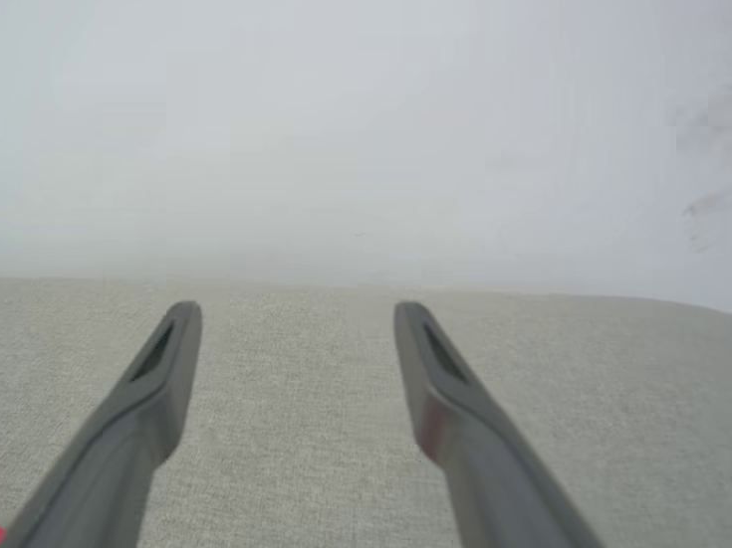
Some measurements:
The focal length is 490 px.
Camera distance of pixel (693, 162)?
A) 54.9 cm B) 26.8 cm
A)
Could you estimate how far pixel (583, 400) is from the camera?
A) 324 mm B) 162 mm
A)
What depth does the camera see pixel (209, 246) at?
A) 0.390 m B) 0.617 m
B)
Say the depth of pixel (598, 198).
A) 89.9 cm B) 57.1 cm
B)
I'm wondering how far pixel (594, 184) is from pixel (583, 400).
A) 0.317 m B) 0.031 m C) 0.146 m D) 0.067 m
A)
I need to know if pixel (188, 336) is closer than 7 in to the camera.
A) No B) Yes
B)
